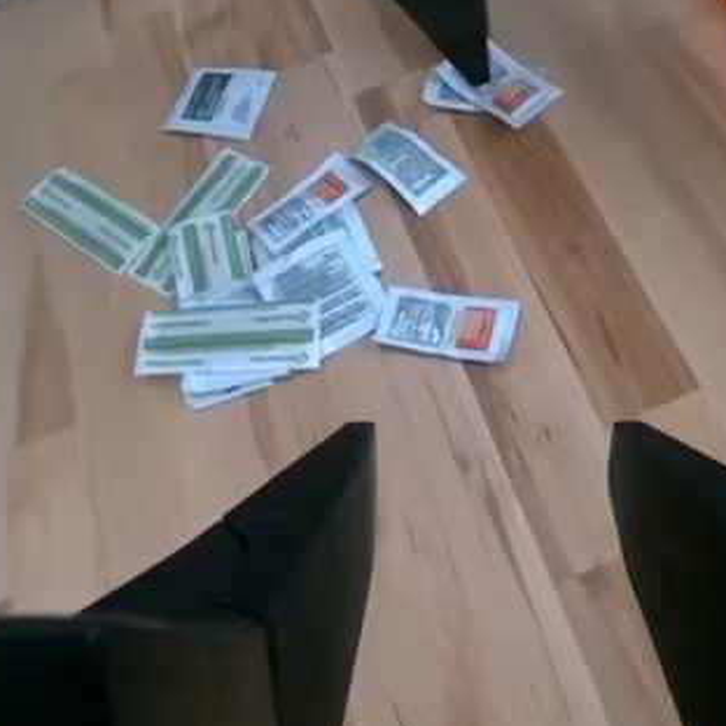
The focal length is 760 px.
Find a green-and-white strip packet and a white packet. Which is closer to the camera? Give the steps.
Green-and-white strip packet: at (103, 227), depth ≈ 41.0 cm
White packet: at (456, 327), depth ≈ 34.4 cm
Compare the depths: 34.4 < 41.0
Closer: white packet
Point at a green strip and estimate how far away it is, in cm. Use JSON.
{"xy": [40, 213], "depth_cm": 42.4}
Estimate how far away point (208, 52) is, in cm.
46.0
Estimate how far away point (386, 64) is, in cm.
42.9
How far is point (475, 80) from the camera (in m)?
0.382
